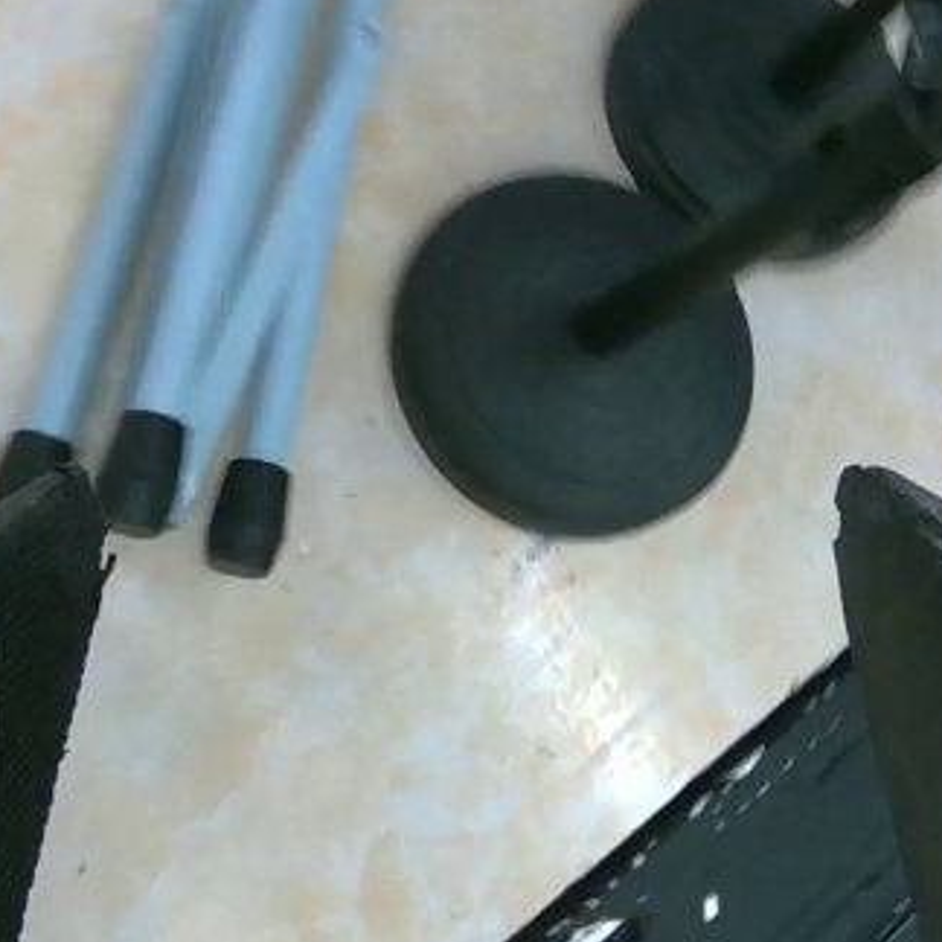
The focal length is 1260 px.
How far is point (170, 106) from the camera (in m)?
0.35
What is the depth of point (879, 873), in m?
0.35
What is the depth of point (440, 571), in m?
0.35
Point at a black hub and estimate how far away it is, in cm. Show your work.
Pixel: (582, 440)
Endpoints: (450, 211), (685, 504)
Apparent size = √((685 − 450)² + (504 − 211)²) = 376 px
Physical size ≈ 10.9 cm
Depth = focal length × physical size / apparent size = 1260 × 10.9 / 376 = 36.5 cm
